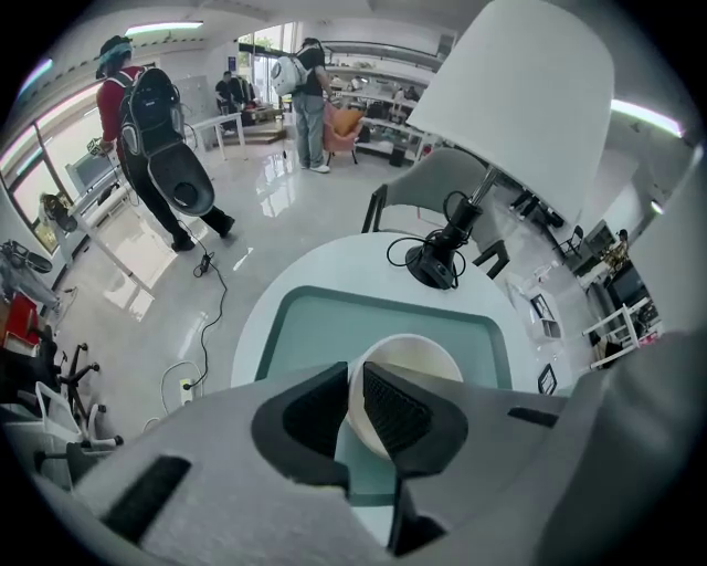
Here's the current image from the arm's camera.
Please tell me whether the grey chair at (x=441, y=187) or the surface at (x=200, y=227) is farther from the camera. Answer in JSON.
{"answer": "surface at (x=200, y=227)"}
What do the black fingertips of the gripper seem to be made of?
They seem to be made of black rubber or a similar soft plastic.
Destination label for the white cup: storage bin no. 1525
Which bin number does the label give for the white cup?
Bin no. 1525
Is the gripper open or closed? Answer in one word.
Closed
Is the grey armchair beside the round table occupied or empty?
The grey armchair is empty.
